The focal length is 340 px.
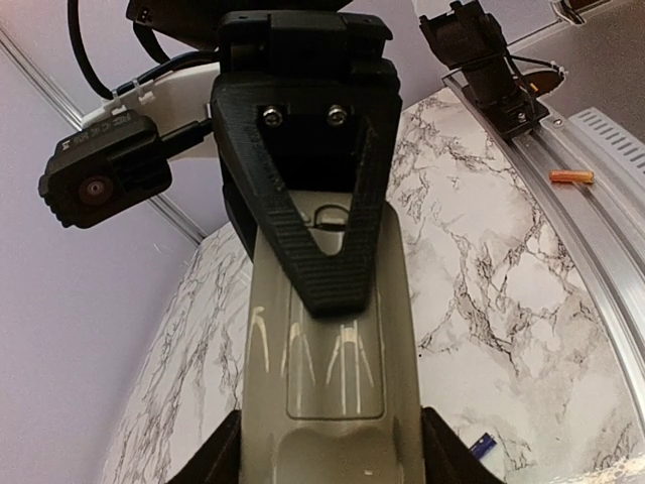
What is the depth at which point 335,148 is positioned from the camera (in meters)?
0.12

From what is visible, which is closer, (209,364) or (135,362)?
(209,364)

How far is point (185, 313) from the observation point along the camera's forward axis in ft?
1.99

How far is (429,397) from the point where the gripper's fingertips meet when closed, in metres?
0.15

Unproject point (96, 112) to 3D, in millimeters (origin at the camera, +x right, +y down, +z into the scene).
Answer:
(-97, -57, 112)

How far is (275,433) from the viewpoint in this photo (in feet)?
0.24

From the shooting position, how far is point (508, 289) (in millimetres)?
233

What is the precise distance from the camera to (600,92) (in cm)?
28.3

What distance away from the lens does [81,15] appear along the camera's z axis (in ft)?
1.66

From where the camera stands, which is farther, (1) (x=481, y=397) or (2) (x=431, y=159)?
(2) (x=431, y=159)

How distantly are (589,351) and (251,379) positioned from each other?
0.656 ft

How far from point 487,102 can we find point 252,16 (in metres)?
0.39

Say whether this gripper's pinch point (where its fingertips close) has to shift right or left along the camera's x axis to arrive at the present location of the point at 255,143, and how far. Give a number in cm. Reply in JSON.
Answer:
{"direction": "left", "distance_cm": 2.3}

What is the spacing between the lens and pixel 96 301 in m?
0.59

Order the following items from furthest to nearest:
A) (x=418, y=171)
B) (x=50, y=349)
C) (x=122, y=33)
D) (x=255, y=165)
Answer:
(x=122, y=33), (x=50, y=349), (x=418, y=171), (x=255, y=165)

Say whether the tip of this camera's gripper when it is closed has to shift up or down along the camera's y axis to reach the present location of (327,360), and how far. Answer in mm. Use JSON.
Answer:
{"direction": "up", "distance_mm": 26}

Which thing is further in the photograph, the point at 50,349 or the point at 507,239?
the point at 50,349

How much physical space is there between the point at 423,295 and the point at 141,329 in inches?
24.91

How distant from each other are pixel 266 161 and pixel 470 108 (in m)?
0.45

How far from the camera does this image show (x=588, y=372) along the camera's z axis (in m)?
0.15

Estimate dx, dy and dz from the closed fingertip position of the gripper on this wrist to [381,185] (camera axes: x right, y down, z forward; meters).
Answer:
(0.015, -0.072, 0.008)

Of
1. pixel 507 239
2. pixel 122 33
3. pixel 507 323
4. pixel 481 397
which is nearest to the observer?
pixel 481 397

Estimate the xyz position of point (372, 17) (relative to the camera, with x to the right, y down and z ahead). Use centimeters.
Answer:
(1.7, -9.0, 11.1)

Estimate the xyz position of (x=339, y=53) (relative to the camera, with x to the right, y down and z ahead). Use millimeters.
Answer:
(4, -70, 108)

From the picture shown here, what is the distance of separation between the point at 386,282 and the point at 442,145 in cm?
38.6

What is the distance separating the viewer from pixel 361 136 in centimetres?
11.1

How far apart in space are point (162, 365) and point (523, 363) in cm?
55.3
